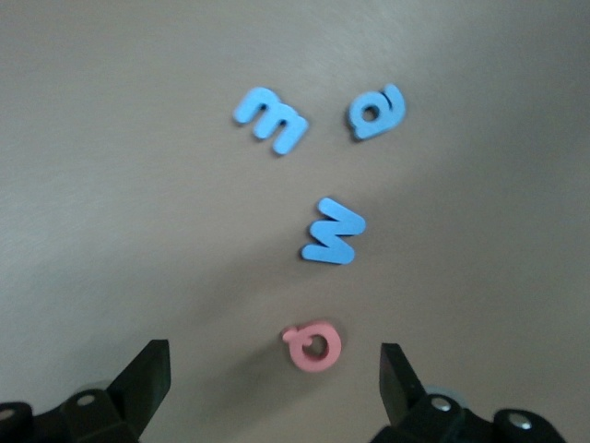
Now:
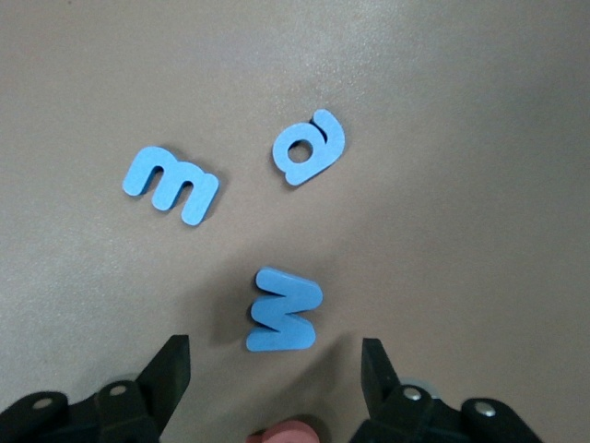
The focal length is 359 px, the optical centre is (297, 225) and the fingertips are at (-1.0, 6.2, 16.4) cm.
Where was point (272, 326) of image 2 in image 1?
[324, 242]
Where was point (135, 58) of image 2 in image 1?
[260, 17]
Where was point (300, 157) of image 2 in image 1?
[368, 118]
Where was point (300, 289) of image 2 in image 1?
[351, 218]
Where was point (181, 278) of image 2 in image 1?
[263, 194]
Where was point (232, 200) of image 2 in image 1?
[313, 141]
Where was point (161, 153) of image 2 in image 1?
[267, 94]
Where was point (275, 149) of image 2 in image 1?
[351, 108]
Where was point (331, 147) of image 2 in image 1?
[393, 115]
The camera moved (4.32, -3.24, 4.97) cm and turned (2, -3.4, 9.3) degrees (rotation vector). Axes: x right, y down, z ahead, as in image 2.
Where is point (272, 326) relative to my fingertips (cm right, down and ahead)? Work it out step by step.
In image 1: (324, 242)
Lens distortion: small
Without the rotation = (324, 242) rotated by (-2, 3.4, -9.3) degrees = (349, 248)
Parallax in y = 248 - 326 = -78 px
Pixels from centre = 248 - 225 = 23 px
Depth = (focal length * move down - pixels from centre * move ahead) / parallax = (359 * (-3.24) - 23 * 4.97) / (-78) = (-1163.16 - 114.31) / (-78) = -1277.47 / (-78) = 16.4 cm
Right of the camera = (x - centre x) * depth / focal length = (272 - 297) * 16.4 / 359 = -1.1 cm
Down from the camera = (y - centre y) * depth / focal length = (326 - 225) * 16.4 / 359 = 4.6 cm
From the fingertips = (right, down, depth) - fingertips = (-1.1, 4.6, 16.4) - (-1.0, 6.2, 16.4) = (-0.1, -1.6, 0.0) cm
Between the fingers? maybe
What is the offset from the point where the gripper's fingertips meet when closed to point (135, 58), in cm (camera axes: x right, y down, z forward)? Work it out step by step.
In image 1: (260, 17)
Lens distortion: small
Without the rotation = (260, 17) rotated by (-2, 3.4, -9.3) degrees = (251, 41)
Parallax in x = 251 - 135 = 116 px
Pixels from centre = 251 - 297 = -46 px
Depth = (focal length * move right - pixels from centre * move ahead) / parallax = (359 * 4.32 - (-46) * 4.97) / 116 = (1550.88 - (-228.62)) / 116 = 1779.5 / 116 = 15.3 cm
Right of the camera = (x - centre x) * depth / focal length = (135 - 297) * 15.3 / 359 = -6.9 cm
Down from the camera = (y - centre y) * depth / focal length = (58 - 225) * 15.3 / 359 = -7.1 cm
From the fingertips = (right, down, depth) - fingertips = (-6.9, -7.1, 15.3) - (-1.0, 6.2, 16.4) = (-5.9, -13.3, -1.1) cm
Between the fingers? no
